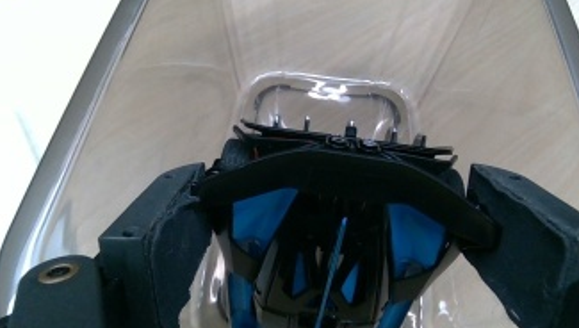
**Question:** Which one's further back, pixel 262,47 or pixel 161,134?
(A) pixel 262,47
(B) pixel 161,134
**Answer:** (A) pixel 262,47

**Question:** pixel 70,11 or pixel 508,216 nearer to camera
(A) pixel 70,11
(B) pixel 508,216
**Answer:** (B) pixel 508,216

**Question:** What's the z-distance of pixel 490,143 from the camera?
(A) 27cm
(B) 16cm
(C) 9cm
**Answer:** (A) 27cm

